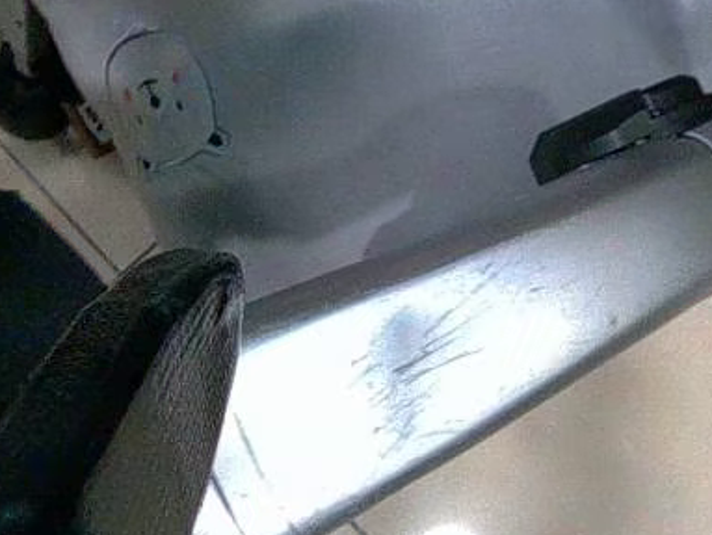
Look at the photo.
What's the front-to-back distance from the spot at pixel column 618, row 30 to the spot at pixel column 73, row 186, relative to the camera? 8.9 in
ok so the spot at pixel column 233, row 71 and the spot at pixel column 103, row 307, which one is further away from the camera in this shot the spot at pixel column 233, row 71
How far is the spot at pixel column 300, row 300 from the spot at pixel column 90, row 376? 5.0 in
Need to know the nearer one: the spot at pixel column 90, row 376 or the spot at pixel column 300, row 300. the spot at pixel column 90, row 376
Distance of the spot at pixel column 618, row 30 relative to the spot at pixel column 103, row 307? 15.4 in
